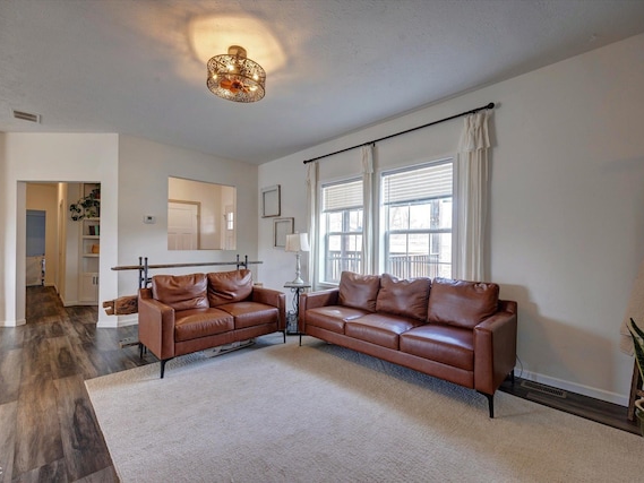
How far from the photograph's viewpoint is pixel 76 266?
234 inches

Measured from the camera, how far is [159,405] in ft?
7.70

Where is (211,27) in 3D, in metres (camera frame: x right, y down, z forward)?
(-0.83, -1.59, 2.26)

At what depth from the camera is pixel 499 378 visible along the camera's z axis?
242cm

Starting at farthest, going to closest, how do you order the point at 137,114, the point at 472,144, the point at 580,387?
the point at 137,114
the point at 472,144
the point at 580,387

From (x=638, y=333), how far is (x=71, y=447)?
325 cm

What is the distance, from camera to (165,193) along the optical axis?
16.4 ft

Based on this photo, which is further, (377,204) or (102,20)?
(377,204)

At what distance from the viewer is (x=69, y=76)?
9.38 ft

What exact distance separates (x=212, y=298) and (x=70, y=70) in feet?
8.70

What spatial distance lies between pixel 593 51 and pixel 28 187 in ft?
36.5

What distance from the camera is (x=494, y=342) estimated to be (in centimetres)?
231

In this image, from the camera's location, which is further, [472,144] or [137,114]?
[137,114]

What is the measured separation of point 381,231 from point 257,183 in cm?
324

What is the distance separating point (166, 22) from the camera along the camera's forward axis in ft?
7.19

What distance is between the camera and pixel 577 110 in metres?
2.70

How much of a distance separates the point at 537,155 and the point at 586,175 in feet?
1.38

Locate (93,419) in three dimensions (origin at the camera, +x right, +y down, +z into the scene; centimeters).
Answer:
(-164, 127, 215)

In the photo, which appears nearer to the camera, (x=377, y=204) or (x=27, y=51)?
(x=27, y=51)

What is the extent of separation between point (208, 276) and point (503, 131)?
142 inches

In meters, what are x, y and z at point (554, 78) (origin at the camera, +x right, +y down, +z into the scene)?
(2.06, -1.45, 2.81)

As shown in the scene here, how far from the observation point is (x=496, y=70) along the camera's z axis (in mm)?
2884

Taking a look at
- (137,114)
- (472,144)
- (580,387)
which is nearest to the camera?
(580,387)
